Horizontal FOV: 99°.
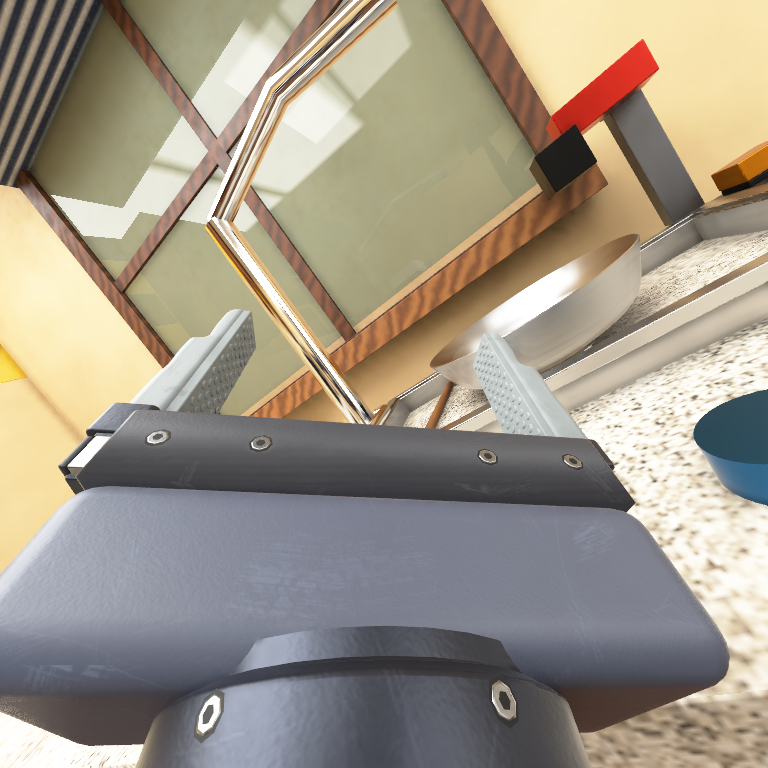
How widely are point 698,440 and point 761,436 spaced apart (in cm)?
2.3

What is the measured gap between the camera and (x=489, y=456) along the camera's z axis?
74mm

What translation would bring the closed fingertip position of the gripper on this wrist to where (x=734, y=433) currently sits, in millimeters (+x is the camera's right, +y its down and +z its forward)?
(181, 46, -1)

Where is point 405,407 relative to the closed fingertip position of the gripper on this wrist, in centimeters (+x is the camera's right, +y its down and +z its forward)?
(5.6, 7.5, 58.1)

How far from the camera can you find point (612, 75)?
50.0cm

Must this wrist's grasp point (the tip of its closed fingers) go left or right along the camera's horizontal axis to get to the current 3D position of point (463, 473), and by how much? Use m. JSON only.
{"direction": "right", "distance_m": 0.024}

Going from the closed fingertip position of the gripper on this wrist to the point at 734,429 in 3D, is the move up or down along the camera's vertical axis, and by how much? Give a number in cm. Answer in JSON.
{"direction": "down", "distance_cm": 4.5}

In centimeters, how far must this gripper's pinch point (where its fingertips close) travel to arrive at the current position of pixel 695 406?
23.7

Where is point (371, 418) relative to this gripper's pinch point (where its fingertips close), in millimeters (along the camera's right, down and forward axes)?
(-14, 81, 402)

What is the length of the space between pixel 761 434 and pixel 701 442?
21 millimetres

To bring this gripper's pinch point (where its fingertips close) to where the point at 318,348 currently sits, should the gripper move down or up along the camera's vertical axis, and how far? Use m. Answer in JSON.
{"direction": "up", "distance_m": 0.038}

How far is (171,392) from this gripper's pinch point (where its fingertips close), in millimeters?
89

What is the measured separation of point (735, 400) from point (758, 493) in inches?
2.15

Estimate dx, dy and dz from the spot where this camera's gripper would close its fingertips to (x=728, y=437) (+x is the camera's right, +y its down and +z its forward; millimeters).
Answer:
(178, 48, -1)

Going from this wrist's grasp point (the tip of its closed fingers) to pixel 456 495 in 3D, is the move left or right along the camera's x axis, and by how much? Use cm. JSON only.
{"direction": "right", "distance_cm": 2.2}

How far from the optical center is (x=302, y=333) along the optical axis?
1.771 feet

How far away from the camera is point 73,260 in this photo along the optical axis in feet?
3.67

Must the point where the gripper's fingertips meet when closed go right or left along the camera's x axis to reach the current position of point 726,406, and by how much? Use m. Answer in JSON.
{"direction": "right", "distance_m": 0.195}

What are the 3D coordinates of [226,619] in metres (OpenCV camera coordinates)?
(-0.021, 0.031, 0.044)

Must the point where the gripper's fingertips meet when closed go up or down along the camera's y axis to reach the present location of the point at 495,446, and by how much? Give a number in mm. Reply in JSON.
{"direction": "down", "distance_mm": 37}
